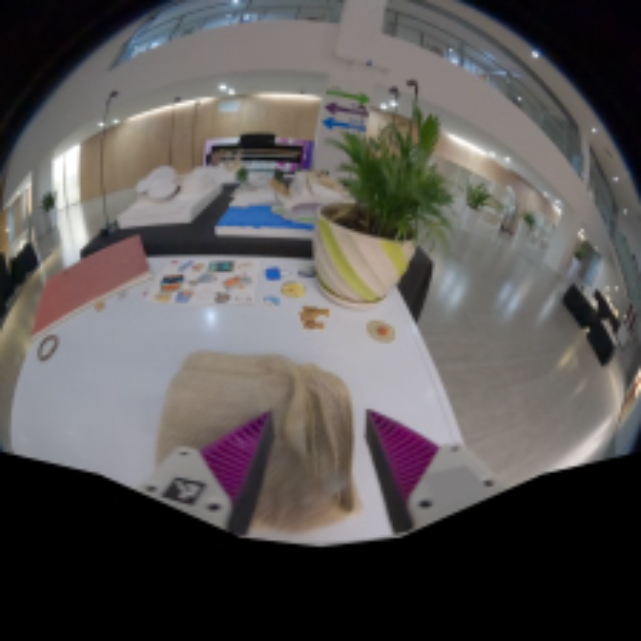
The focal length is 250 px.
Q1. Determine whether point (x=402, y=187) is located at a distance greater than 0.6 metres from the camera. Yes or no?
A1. no

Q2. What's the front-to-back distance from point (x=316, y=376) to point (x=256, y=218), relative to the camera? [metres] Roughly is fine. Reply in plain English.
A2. About 0.42 metres further away.

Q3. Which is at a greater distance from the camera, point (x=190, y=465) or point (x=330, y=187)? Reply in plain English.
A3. Point (x=330, y=187) is the farther one.

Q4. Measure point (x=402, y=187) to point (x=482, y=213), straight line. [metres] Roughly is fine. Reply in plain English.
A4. Looks like 6.75 metres.

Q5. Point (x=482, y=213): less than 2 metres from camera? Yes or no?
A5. no

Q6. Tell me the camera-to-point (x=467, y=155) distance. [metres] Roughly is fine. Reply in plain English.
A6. Approximately 4.30 metres.

